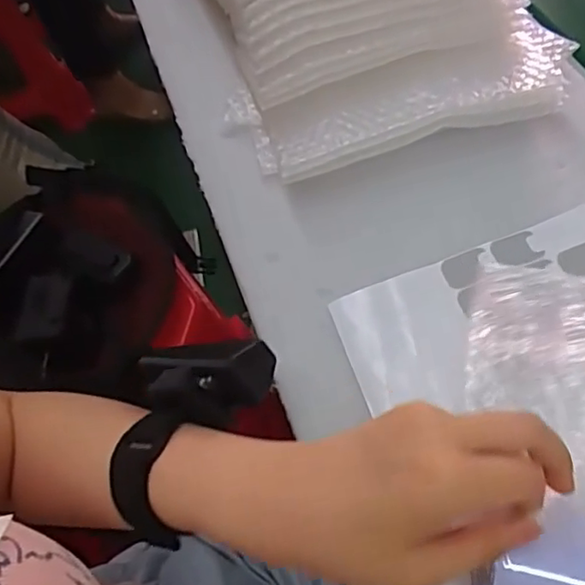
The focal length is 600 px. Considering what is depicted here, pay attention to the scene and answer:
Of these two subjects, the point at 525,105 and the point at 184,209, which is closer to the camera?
the point at 525,105

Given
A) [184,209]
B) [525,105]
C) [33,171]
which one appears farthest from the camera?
[184,209]

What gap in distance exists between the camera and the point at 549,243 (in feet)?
1.253

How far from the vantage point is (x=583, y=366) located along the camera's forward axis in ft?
0.966

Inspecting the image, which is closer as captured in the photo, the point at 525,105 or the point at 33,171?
the point at 525,105

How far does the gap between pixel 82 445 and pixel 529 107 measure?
1.186ft

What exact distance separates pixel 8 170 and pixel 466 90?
3.878 feet

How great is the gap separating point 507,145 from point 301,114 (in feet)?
0.503

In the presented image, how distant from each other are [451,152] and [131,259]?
39.0cm

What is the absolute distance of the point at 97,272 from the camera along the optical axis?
701mm

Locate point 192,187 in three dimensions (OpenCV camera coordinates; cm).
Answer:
(-25.4, -29.4, 178.5)

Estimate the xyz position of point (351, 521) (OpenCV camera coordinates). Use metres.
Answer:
(0.024, 0.084, 0.215)

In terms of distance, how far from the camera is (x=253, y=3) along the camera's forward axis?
17.71 inches

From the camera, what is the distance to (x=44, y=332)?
620mm

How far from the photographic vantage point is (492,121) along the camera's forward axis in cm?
42.0

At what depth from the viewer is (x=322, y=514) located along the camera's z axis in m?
0.220

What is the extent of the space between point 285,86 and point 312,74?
0.021 m

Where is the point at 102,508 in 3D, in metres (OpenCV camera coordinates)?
(-0.092, 0.112, 0.330)

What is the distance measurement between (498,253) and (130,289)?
1.369 ft

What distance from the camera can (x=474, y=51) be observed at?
17.25 inches

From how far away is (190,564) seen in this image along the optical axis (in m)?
0.466

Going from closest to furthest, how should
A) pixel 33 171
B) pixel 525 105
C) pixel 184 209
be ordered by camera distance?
1. pixel 525 105
2. pixel 33 171
3. pixel 184 209
